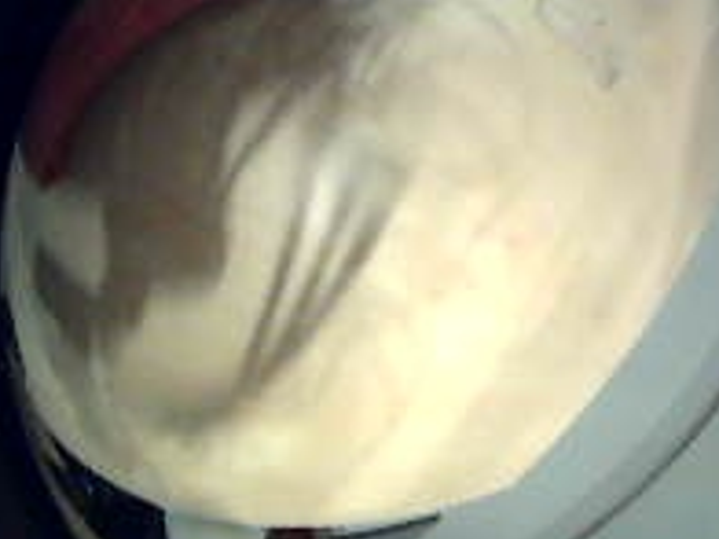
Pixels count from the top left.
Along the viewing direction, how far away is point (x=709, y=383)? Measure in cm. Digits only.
22.9
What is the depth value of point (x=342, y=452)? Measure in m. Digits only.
0.142
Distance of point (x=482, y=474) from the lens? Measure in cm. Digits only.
21.5
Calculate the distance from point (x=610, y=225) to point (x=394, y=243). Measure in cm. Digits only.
12.4
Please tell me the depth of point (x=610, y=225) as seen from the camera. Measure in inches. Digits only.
4.2
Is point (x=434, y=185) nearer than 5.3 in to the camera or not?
yes
